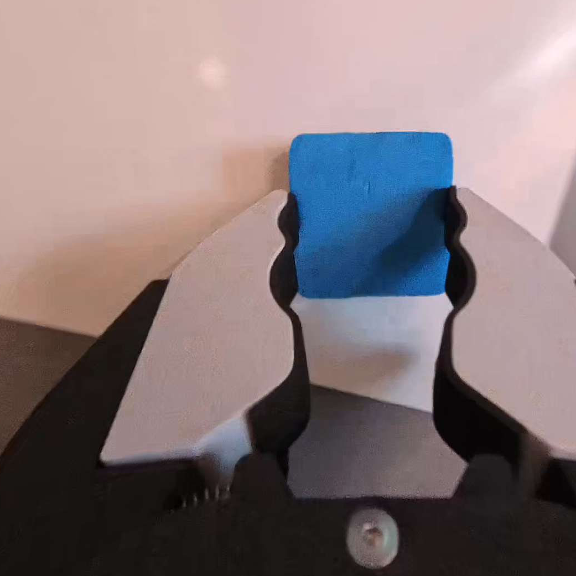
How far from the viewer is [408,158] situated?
12.2cm

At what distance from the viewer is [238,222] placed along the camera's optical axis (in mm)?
113

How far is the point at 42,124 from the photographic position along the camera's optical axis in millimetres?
160

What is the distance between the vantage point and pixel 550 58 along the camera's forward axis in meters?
0.127

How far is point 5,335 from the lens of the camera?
0.599 feet

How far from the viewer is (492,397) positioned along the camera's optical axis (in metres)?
0.067

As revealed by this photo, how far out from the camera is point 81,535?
6.4cm

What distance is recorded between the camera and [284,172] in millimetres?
152

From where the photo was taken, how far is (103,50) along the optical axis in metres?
0.150

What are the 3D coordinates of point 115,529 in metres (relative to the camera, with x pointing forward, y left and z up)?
(0.063, 0.019, -0.028)

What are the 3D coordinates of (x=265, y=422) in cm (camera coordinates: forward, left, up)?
(7.4, 0.2, -2.0)

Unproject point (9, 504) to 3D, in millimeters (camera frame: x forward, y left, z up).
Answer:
(68, 33, -26)
